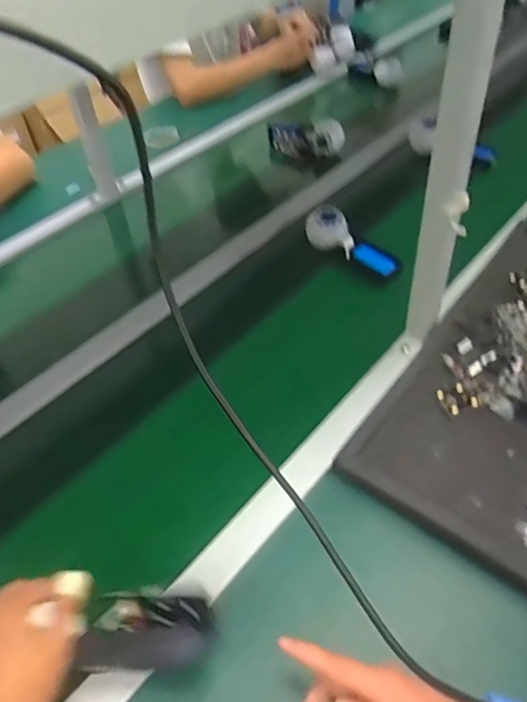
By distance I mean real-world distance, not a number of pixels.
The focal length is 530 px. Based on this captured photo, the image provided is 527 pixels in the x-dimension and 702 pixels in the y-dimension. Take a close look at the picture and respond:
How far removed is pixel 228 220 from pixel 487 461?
4.073 ft

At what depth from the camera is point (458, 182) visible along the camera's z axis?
0.535 meters

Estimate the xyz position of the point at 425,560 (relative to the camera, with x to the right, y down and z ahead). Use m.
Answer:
(0.155, 0.200, 0.524)

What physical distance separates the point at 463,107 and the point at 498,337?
0.283 m

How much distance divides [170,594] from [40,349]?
37.47 inches

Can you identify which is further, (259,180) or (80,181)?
(259,180)

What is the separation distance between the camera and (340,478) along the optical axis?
56.6 centimetres

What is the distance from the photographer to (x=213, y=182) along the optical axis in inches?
62.04

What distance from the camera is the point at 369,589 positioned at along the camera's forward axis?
1.760 feet

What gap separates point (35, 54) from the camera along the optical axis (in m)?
0.200

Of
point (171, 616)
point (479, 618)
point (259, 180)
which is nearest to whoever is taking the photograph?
point (171, 616)

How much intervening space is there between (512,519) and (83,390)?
0.593 meters

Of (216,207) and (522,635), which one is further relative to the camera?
(216,207)

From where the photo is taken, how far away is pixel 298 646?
41.2 cm

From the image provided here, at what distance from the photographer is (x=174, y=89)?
1.272 metres

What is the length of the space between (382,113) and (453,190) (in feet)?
2.964

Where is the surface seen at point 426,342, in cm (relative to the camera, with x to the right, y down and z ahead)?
(20.3, -1.2, 67.2)

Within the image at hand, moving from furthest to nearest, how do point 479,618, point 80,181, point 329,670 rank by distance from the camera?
point 80,181 → point 479,618 → point 329,670

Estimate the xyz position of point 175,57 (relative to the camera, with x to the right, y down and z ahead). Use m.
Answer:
(-0.203, -0.680, 1.207)

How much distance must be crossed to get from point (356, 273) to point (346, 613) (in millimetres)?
452

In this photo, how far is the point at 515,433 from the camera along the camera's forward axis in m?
0.587

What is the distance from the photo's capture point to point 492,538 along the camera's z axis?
1.674 feet

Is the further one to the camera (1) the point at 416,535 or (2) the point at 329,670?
(1) the point at 416,535
